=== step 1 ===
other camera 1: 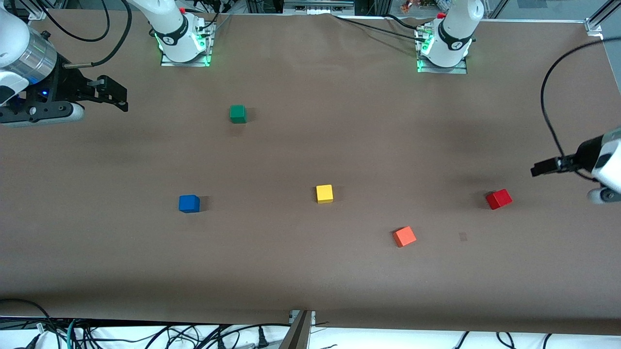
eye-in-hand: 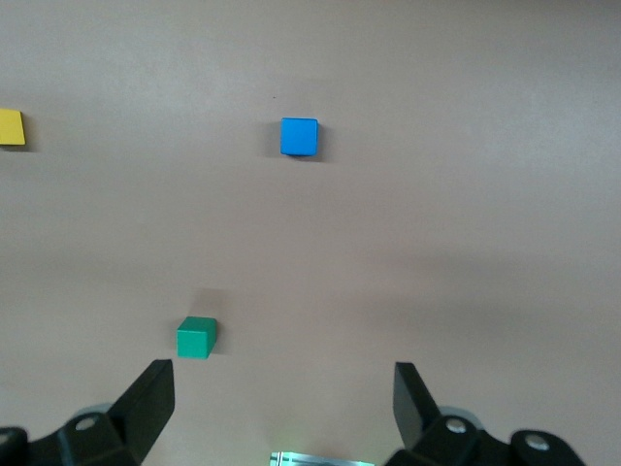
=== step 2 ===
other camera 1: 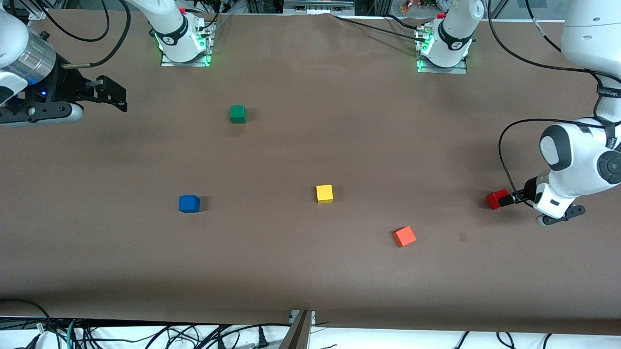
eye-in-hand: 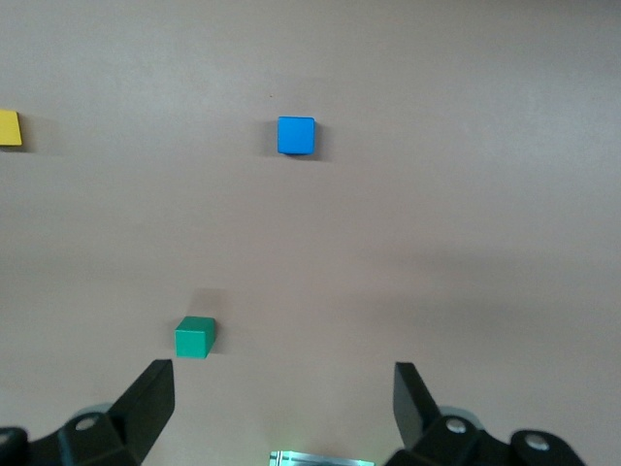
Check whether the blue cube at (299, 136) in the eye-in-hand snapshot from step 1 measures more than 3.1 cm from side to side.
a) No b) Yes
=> b) Yes
